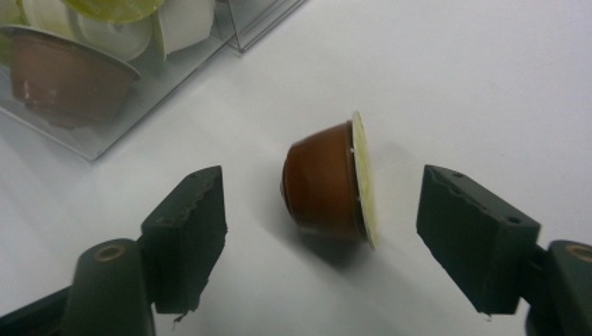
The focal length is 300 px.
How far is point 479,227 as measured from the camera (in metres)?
0.072

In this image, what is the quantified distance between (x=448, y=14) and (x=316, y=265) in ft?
0.598

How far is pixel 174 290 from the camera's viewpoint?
0.069 meters

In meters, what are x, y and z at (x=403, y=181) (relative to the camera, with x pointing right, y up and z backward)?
(0.053, -0.007, -0.150)

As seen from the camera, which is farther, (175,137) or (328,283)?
(175,137)

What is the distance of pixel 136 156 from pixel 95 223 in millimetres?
37

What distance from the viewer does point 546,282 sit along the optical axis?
62 mm

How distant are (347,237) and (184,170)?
8.8 centimetres

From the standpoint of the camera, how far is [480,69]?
0.588 ft

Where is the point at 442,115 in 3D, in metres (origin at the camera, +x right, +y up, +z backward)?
(0.081, 0.029, -0.166)

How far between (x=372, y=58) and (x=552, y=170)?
0.365ft

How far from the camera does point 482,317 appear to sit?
12.1cm

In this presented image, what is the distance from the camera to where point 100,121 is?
14.8 centimetres

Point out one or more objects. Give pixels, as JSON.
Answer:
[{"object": "pale foil lid", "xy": [365, 185]}]

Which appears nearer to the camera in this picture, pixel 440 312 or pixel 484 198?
pixel 484 198

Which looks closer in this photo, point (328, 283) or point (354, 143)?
point (354, 143)

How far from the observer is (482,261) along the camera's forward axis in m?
0.071

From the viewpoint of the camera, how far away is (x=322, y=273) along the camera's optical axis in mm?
132
